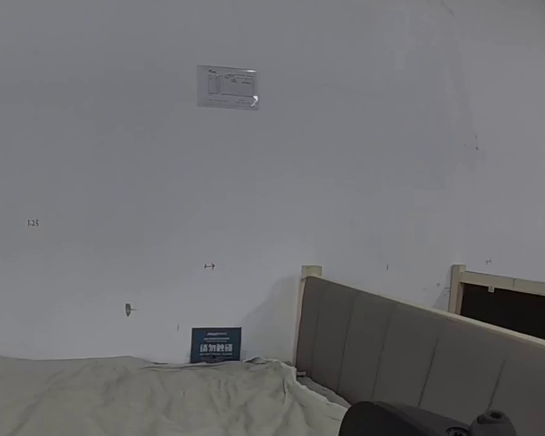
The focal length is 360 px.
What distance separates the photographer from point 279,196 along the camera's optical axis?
4.185 feet

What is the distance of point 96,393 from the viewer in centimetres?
75.5

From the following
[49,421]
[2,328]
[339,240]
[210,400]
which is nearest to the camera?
[49,421]

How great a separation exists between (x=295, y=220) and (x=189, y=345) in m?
0.57

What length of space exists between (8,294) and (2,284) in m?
0.04

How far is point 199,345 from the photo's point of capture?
1157 millimetres

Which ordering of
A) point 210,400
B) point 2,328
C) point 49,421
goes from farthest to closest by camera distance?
point 2,328 → point 210,400 → point 49,421

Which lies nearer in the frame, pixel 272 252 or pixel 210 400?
pixel 210 400

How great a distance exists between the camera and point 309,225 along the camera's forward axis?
1.31 meters

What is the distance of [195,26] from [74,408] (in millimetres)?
1303

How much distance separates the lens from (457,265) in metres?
1.56

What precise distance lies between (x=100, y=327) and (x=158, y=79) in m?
0.88

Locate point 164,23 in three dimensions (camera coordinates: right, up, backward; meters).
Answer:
(-0.348, 0.726, -1.154)

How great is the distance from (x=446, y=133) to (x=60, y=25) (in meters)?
1.70

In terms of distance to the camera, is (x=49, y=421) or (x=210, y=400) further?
(x=210, y=400)

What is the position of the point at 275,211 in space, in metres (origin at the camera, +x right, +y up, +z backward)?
(0.013, 0.023, -1.269)

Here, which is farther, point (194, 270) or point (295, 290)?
point (295, 290)

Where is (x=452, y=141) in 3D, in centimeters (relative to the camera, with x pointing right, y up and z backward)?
(88.7, 35.4, -160.3)

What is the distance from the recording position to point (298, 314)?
1.21 metres

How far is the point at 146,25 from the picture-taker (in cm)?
112.9

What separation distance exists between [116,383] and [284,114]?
1.06m

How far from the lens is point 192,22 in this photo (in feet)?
3.91

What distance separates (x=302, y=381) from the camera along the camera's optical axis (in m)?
0.96
